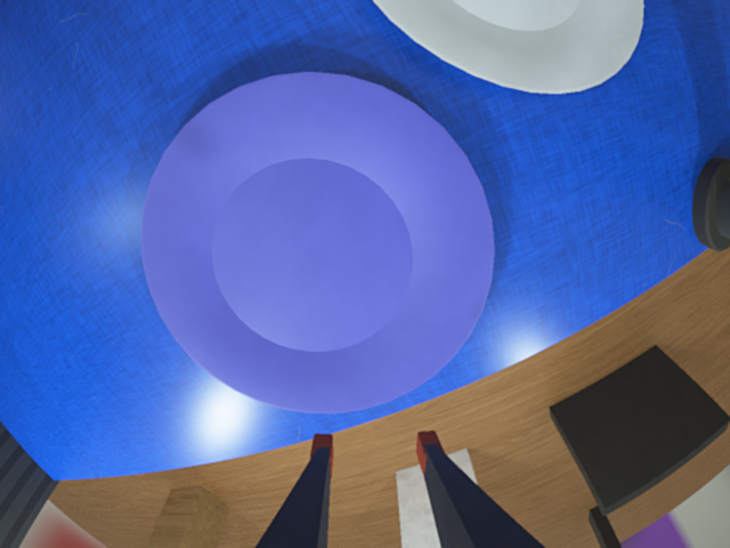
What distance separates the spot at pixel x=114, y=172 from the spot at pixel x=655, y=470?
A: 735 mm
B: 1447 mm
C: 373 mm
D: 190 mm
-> B
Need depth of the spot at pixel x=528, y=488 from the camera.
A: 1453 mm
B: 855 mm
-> A
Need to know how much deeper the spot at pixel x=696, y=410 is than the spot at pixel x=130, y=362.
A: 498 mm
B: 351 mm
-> A
